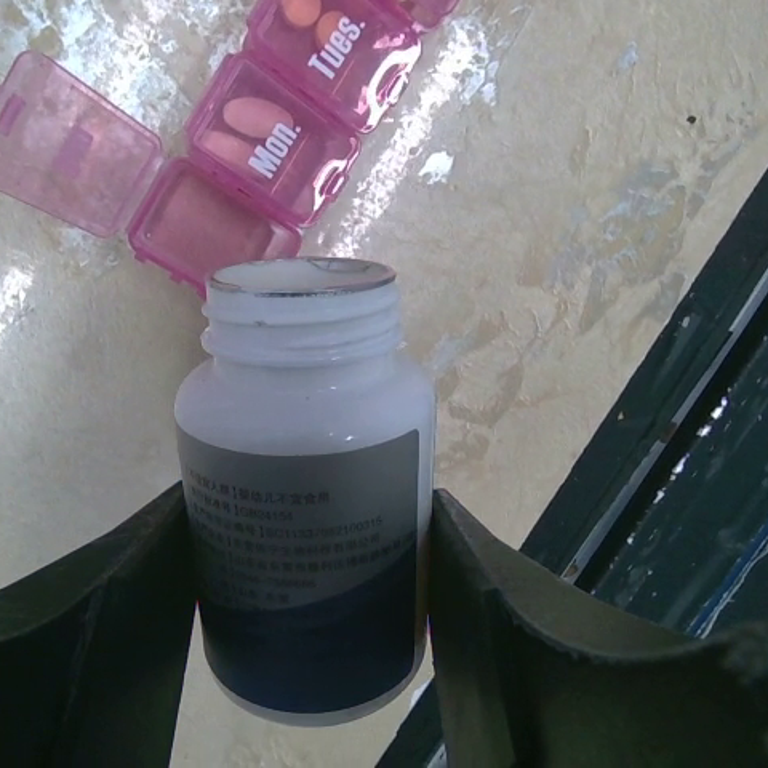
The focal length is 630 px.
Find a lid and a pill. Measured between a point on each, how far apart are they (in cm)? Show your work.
Lid: pixel (68, 143), depth ≈ 13.0 cm
Pill: pixel (255, 120), depth ≈ 15.2 cm
Gap in the image plane ≈ 3.9 cm
Depth gap = 15.2 − 13.0 = 2.2 cm
Straight-line distance = √(gap in the image plane² + depth gap²) = √(3.9² + 2.2²) = 4.5 cm
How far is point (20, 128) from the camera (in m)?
0.122
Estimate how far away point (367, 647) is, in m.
0.118
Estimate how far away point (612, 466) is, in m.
0.246
